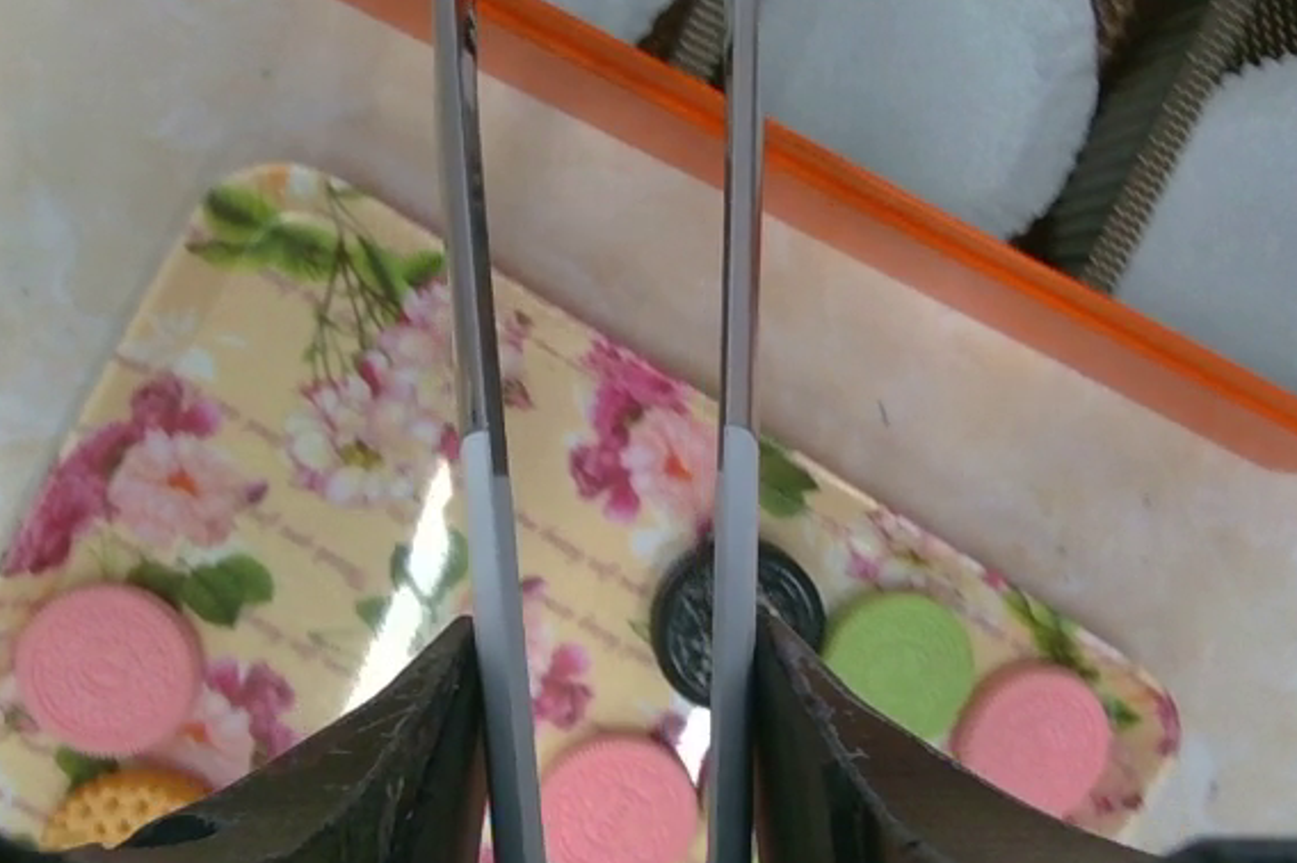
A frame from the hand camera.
Can I get the width of the pink cookie seen at [108, 649]?
=> Just about 4.6 centimeters.
So how far is the floral tray seen at [250, 482] from the orange cookie seen at [135, 793]?
=> Best guess: 8.4 centimeters.
